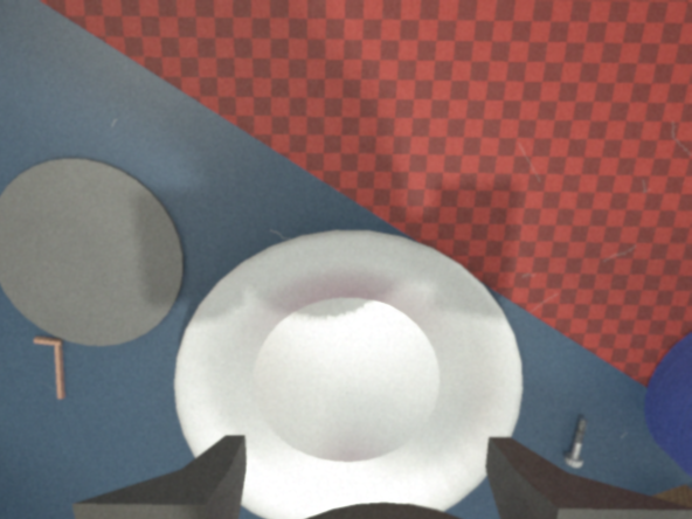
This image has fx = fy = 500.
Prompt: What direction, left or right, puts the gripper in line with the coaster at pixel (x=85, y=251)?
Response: Left.

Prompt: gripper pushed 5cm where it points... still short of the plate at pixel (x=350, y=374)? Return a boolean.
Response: True

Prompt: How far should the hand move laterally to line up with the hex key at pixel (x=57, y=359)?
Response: Left by 16.5cm.

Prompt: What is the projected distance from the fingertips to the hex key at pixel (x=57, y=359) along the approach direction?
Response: 10.4cm.

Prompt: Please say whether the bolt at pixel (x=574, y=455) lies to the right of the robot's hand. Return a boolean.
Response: True

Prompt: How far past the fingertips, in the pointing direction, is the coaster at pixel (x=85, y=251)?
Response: 10.5cm.

